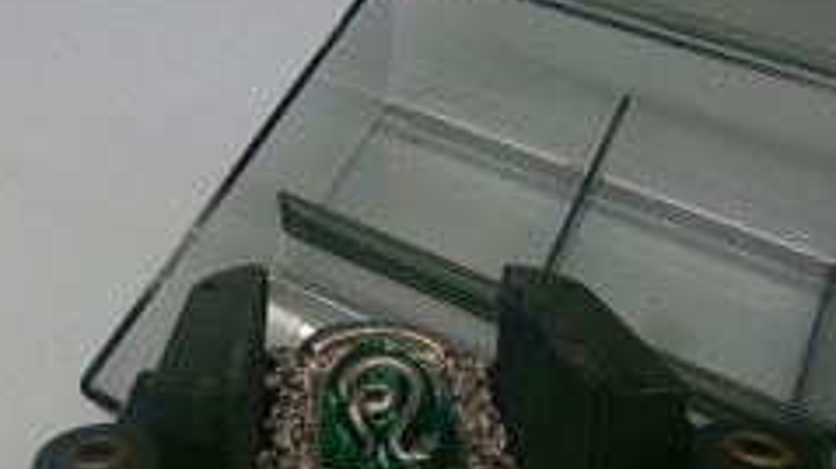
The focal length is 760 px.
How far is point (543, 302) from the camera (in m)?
0.090
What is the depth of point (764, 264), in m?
0.178
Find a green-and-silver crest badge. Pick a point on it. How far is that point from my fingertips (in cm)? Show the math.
Where the fingertips would meet: at (377, 327), depth ~ 11.2 cm
Green-and-silver crest badge: at (386, 467), depth ~ 9.0 cm
Forward = object depth - fingertip depth = 9.0 - 11.2 = -2.2 cm
Right of the fingertips ~ -0.1 cm
Down from the fingertips ~ 1.5 cm
Straight-line distance = sqrt(forward**2 + right**2 + down**2) = sqrt((-2.2)**2 + (-0.1)**2 + 1.5**2) = 2.7 cm
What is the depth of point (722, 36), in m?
0.158
